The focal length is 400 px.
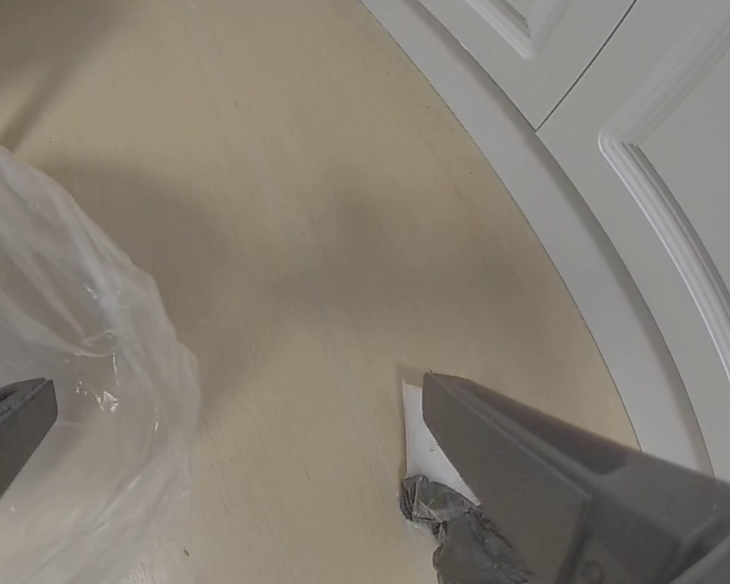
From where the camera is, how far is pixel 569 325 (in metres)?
0.430

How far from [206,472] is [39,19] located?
2.020 feet

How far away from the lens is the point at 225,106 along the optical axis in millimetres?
391

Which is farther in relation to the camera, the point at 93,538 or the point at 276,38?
the point at 276,38

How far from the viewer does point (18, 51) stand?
1.053 feet

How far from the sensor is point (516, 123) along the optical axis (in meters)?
0.407

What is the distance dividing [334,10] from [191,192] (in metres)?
0.381

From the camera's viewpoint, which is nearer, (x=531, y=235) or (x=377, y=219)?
(x=377, y=219)

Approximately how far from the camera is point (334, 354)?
1.131ft

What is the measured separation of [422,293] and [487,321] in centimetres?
7.0

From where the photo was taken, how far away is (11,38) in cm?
32.2

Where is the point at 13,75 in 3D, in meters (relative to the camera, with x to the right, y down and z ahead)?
(-0.422, -0.251, 0.311)

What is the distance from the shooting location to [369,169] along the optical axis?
16.47 inches

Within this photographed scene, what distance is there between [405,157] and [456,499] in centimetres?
32.8

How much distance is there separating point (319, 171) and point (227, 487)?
29.8 centimetres

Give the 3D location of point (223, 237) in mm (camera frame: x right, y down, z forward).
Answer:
(-125, -46, 344)

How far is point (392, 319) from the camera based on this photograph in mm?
371

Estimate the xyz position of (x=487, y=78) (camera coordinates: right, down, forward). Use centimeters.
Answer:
(14.7, -22.3, 41.1)

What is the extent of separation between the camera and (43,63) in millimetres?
330

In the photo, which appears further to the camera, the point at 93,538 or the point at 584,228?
the point at 584,228

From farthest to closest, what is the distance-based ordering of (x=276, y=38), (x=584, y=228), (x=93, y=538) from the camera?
(x=276, y=38) → (x=584, y=228) → (x=93, y=538)

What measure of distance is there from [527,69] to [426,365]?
288mm

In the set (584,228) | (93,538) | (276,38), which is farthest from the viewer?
(276,38)
